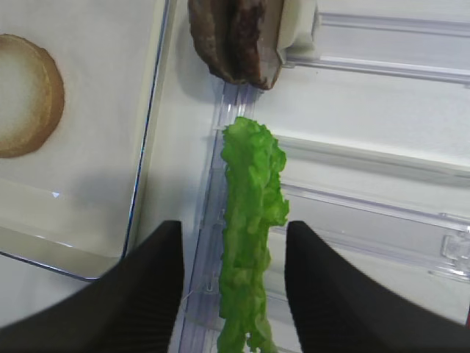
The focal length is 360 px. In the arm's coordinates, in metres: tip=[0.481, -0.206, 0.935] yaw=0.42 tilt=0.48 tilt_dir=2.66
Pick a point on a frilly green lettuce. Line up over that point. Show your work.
Frilly green lettuce: pixel (253, 221)
Going straight down, the gripper lands at: (253, 226)
Gap right in the picture: about -0.001 m
Gap up in the picture: about 0.001 m
Picture right, in the arm's axes = (cos(yaw), sin(yaw)) = (cos(0.42), sin(0.42)) = (0.913, 0.408)
Picture up, in the arm's axes = (-sin(yaw), cos(yaw)) = (-0.408, 0.913)
Move = gap right * picture right + gap up * picture up = -0.001 * (0.913, 0.408) + 0.001 * (-0.408, 0.913) = (-0.001, 0.001) m
Goal = tip + move = (0.481, -0.206) + (-0.001, 0.001) = (0.480, -0.205) m
Distance to move = sqrt((-0.001)^2 + 0.001^2) = 0.001 m
Lined up already (within 0.02 m)? 0.001 < 0.02, so yes
